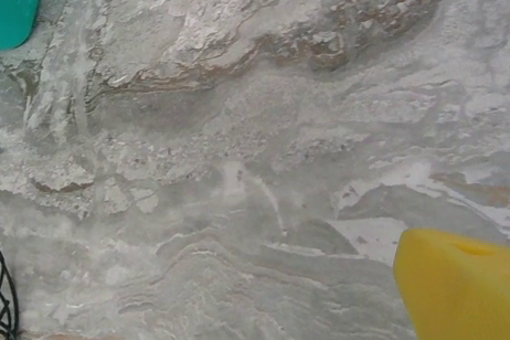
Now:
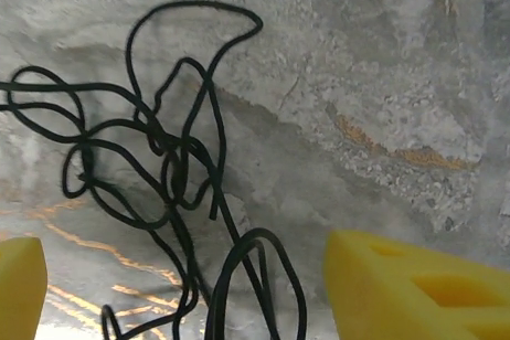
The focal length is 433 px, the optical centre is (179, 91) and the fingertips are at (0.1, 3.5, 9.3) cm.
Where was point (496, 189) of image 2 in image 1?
[101, 191]
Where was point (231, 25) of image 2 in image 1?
out of view
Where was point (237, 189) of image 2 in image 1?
out of view
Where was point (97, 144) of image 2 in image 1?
out of view
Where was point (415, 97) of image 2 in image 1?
[65, 163]
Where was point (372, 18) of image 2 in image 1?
[45, 136]
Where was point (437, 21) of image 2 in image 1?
[70, 129]
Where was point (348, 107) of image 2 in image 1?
[39, 177]
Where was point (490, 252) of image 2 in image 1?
[103, 220]
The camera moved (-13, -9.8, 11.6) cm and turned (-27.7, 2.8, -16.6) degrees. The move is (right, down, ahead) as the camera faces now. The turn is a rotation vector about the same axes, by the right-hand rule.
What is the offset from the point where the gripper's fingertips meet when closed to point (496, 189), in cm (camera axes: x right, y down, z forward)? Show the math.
In image 1: (101, 191)
Lens distortion: small
With the camera's turn undone = (101, 191) rotated by (27.7, -2.8, 16.6) degrees = (82, -51)
Disparity in x = 82 − 496 = -414 px
Pixels from centre = 82 − 179 = -97 px
Depth = (focal length × move right − pixels from centre × move ahead) ÷ disparity = (433 × (-13) − (-97) × 11.6) ÷ (-414) = (-5629 − (-1125.2)) ÷ (-414) = -4503.8 ÷ (-414) = 10.9 cm
Right of the camera = (x − centre x) × depth ÷ focal length = (496 − 179) × 10.9 ÷ 433 = 8.0 cm
Down from the camera = (y − centre y) × depth ÷ focal length = (189 − 91) × 10.9 ÷ 433 = 2.5 cm
From the fingertips = (right, down, depth) − fingertips = (8.0, 2.5, 10.9) − (0.1, 3.5, 9.3) = (7.9, -1.0, 1.6) cm
Between the fingers? no
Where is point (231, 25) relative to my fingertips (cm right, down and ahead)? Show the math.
In image 1: out of view, so can't triangulate
Estimated depth ≈ 12.2 cm
Right of the camera = (x − centre x) × depth ÷ focal length = (231 − 179) × 12.2 ÷ 433 = 1.5 cm
Down from the camera = (y − centre y) × depth ÷ focal length = (25 − 91) × 12.2 ÷ 433 = -1.9 cm
From the fingertips = (right, down, depth) − fingertips = (1.5, -1.9, 12.2) − (0.1, 3.5, 9.3) = (1.4, -5.4, 2.9) cm
Between the fingers? no
